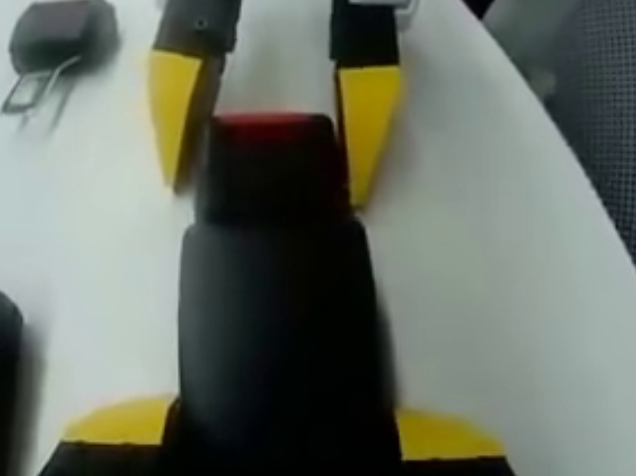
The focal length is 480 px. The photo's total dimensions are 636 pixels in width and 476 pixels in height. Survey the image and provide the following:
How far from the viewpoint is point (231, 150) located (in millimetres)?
145

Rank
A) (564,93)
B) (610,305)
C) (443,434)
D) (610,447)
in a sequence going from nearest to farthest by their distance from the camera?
(443,434)
(610,447)
(610,305)
(564,93)

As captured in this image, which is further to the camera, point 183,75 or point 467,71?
point 467,71

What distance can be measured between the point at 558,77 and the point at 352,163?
16.5 centimetres

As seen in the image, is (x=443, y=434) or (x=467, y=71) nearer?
(x=443, y=434)

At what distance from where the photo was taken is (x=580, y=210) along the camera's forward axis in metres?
0.18

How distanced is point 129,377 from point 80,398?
1.6 cm

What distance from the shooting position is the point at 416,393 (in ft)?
0.44

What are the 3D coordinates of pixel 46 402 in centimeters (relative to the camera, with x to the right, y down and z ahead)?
(-7.7, 5.1, 11.8)

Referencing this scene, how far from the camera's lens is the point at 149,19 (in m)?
0.24

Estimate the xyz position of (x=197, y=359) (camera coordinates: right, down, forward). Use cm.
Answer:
(-2.8, 3.0, 11.0)

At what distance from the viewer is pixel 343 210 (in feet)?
0.47

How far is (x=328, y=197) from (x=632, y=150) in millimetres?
167

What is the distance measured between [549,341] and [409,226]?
6.5 centimetres

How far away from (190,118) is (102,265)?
6.0cm

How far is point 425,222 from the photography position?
171 mm

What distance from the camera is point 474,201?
0.18m

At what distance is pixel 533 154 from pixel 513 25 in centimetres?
11.3

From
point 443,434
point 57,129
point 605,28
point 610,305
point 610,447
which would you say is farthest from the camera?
point 605,28

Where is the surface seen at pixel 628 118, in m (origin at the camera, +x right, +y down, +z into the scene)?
(0.160, -0.055, 0.201)

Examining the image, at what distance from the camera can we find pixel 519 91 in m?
0.23

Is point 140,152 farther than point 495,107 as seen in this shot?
No

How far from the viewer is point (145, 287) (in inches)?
5.69
